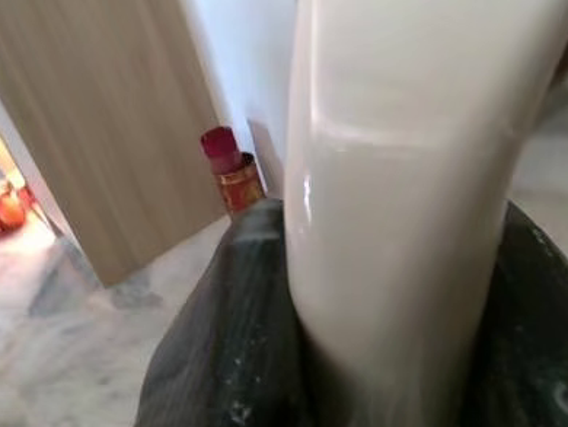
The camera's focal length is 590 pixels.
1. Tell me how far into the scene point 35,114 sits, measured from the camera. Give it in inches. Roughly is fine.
47 inches
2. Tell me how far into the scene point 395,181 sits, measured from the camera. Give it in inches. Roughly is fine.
2 inches
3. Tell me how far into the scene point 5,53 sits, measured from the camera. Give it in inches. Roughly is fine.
44 inches
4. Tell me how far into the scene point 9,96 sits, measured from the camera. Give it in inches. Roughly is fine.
45 inches
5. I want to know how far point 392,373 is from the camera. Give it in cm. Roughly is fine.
6 centimetres
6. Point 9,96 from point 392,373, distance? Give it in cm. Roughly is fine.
123 centimetres
